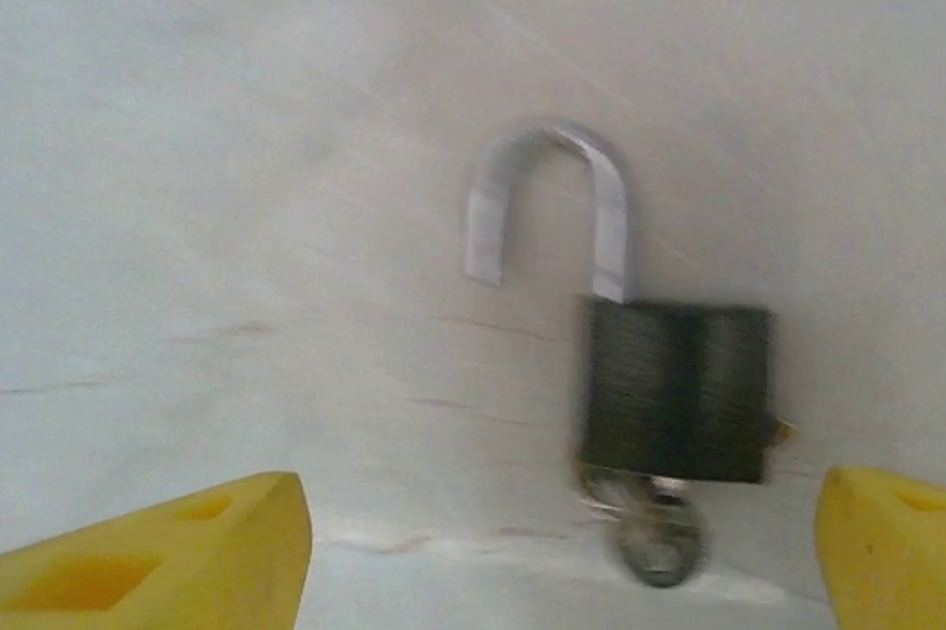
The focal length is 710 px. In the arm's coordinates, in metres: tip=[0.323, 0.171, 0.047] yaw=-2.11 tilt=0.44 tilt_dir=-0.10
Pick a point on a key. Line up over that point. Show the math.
Key: pixel (662, 541)
Spot straight below the gripper: (590, 441)
Gap right in the picture ≈ 0.011 m
Gap up in the picture ≈ -0.020 m
Picture right, in the arm's axes = (cos(yaw), sin(yaw)) = (cos(-2.11), sin(-2.11)) = (-0.513, -0.858)
Picture up, in the arm's axes = (-sin(yaw), cos(yaw)) = (0.858, -0.513)
Move = gap right · picture right + gap up · picture up = 0.011 · (-0.513, -0.858) + (-0.020) · (0.858, -0.513) = (-0.023, 0.001) m
Goal = tip + move = (0.323, 0.171) + (-0.023, 0.001) = (0.300, 0.172) m
Length of the move = √((-0.023)² + 0.001²) = 0.023 m
Lined up already (within 0.02 m)? 0.023 ≥ 0.02, so no
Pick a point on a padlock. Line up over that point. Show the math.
Padlock: pixel (678, 392)
Spot straight below the gripper: (590, 441)
Gap right in the picture ≈ 0.015 m
Gap up in the picture ≈ 0.009 m
Picture right, in the arm's axes = (cos(yaw), sin(yaw)) = (cos(-2.11), sin(-2.11)) = (-0.513, -0.858)
Picture up, in the arm's axes = (-sin(yaw), cos(yaw)) = (0.858, -0.513)
Move = gap right · picture right + gap up · picture up = 0.015 · (-0.513, -0.858) + 0.009 · (0.858, -0.513) = (0.000, -0.017) m
Goal = tip + move = (0.323, 0.171) + (0.000, -0.017) = (0.323, 0.154) m
Length of the move = √(0.000² + (-0.017)²) = 0.017 m
Lined up already (within 0.02 m)? 0.017 < 0.02, so yes
